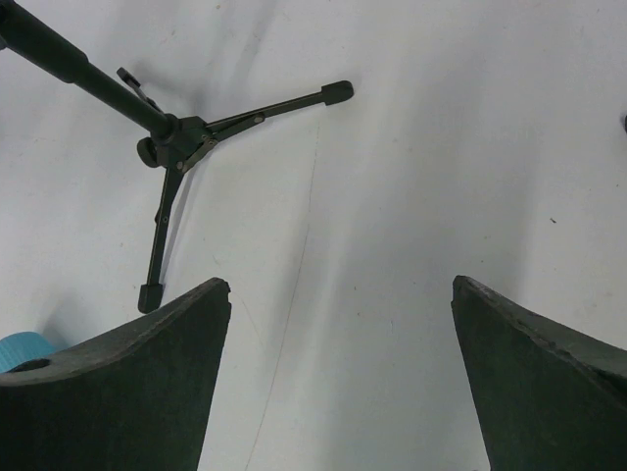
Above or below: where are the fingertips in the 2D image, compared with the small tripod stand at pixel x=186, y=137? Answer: below
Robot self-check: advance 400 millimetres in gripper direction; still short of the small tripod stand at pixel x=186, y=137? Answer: nope
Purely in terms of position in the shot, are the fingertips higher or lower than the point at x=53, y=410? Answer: higher
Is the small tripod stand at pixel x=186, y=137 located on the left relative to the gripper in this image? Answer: yep
